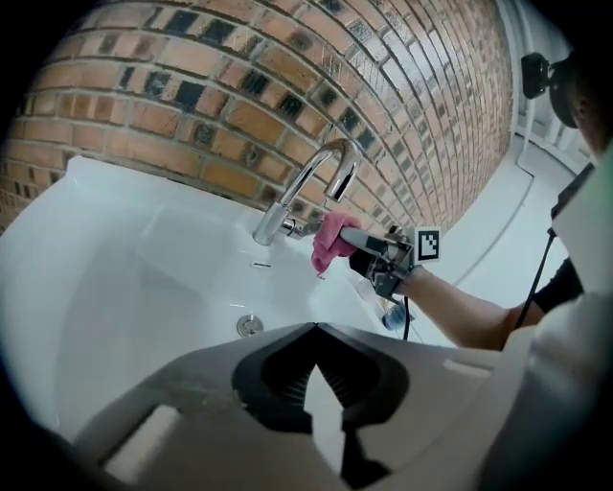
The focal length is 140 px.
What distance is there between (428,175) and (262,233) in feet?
2.059

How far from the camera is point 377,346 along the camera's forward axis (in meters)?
0.061

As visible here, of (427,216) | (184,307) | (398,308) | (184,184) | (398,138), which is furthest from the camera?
(427,216)

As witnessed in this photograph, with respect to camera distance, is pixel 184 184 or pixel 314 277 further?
pixel 314 277

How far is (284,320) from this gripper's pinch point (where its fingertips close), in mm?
271

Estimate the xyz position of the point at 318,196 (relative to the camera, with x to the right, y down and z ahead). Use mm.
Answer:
(27, -144, 385)

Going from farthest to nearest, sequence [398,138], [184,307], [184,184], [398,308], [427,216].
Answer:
[427,216] > [398,308] > [398,138] > [184,184] > [184,307]

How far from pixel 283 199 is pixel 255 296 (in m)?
0.221

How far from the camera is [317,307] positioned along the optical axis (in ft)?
1.269

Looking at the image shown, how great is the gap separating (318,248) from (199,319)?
27.0cm

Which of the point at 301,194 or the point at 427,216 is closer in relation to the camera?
the point at 301,194

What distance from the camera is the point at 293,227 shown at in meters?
0.328

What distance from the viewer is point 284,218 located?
0.298 metres

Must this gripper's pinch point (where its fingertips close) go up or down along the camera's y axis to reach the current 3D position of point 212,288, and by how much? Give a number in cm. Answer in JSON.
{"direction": "down", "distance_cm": 2.7}

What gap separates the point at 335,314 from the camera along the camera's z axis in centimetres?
39.6

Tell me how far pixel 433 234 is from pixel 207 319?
17.85 inches

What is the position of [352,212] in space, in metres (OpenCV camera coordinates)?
(0.145, -0.117, 0.457)

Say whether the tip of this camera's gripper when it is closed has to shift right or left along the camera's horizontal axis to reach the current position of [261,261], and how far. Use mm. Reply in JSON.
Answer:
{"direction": "left", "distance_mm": 119}

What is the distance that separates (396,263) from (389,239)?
0.044 m

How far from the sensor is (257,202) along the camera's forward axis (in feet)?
1.106

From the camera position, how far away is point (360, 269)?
30.1 centimetres

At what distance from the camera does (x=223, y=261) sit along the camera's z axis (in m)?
0.271

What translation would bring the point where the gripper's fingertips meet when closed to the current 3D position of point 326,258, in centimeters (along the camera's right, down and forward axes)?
(2.4, -3.4, 15.3)

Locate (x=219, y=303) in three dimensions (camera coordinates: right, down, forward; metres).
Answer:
(-0.182, 0.114, 0.258)

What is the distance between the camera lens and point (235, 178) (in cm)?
27.5

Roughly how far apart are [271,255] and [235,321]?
17.3 centimetres

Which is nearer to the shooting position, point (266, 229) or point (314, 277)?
point (266, 229)
